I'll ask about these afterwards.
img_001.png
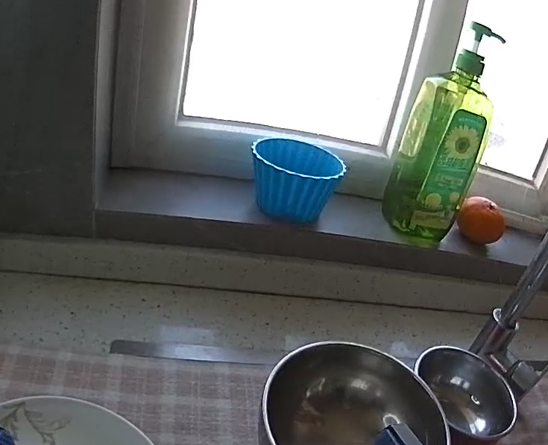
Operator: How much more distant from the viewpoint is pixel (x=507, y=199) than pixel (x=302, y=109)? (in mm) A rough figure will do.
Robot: 126 mm.
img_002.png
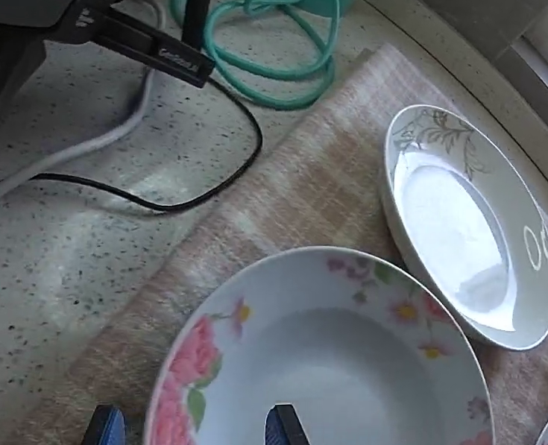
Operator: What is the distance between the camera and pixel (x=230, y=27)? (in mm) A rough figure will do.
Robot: 364 mm.
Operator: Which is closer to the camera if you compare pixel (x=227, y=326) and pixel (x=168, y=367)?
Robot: Pixel (x=168, y=367).
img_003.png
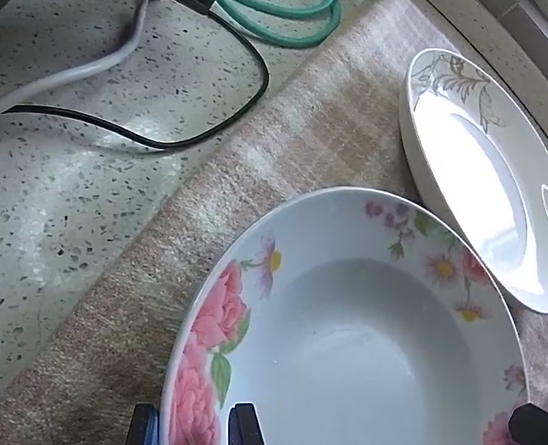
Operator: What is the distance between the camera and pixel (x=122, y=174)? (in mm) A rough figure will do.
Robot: 198 mm.
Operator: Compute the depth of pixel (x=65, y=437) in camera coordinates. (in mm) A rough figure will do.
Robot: 117 mm.
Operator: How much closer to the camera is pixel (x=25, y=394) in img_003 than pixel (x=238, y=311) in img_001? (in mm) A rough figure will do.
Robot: 402 mm.
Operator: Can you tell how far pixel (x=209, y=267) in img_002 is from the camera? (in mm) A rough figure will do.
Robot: 205 mm.
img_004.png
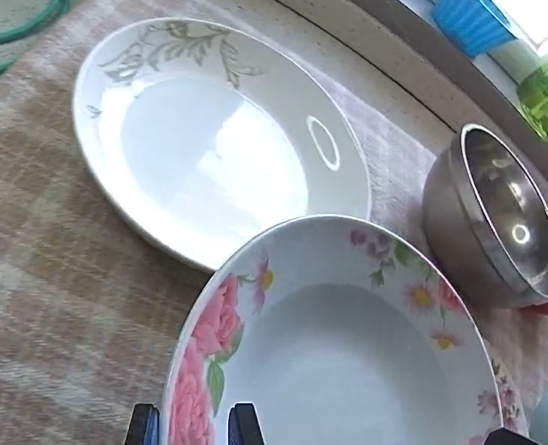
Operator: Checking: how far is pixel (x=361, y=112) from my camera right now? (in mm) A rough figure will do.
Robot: 390 mm.
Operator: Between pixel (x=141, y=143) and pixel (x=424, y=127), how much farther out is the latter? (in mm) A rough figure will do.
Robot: 287 mm.
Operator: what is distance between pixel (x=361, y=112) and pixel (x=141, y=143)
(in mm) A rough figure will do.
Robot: 218 mm.
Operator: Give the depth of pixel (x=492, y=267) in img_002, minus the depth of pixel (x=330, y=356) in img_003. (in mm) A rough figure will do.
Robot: 142 mm.
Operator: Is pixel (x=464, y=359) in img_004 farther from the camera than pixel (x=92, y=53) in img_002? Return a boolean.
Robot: False
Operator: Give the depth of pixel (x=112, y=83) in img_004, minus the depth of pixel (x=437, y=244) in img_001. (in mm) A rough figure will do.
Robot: -347 mm.
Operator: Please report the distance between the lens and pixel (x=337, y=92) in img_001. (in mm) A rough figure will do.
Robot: 608 mm.
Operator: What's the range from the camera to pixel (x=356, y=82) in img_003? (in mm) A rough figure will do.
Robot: 261 mm.
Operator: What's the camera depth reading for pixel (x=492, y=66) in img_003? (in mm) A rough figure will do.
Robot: 503 mm.
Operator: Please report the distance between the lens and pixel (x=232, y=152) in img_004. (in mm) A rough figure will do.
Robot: 273 mm.
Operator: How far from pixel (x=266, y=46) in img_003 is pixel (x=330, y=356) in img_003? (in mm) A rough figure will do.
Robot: 205 mm.
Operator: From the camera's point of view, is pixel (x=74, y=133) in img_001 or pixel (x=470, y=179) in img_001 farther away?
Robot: Pixel (x=470, y=179) in img_001.
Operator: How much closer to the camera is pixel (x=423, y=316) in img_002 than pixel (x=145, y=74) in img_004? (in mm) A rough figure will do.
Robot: 41 mm.
